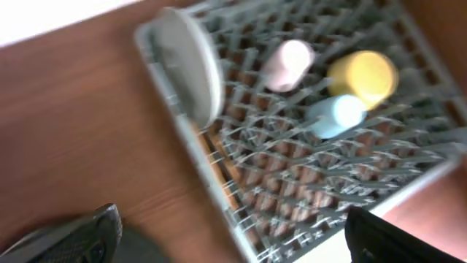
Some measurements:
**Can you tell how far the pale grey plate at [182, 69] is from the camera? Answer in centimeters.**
39.5 centimeters.

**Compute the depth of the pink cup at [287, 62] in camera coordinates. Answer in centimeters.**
39.9 centimeters.

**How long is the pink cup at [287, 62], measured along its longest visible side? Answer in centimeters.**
10.4 centimeters.

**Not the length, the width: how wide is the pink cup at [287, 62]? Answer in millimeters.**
70 millimeters.

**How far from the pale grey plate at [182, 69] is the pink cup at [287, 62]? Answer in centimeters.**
17.7 centimeters.

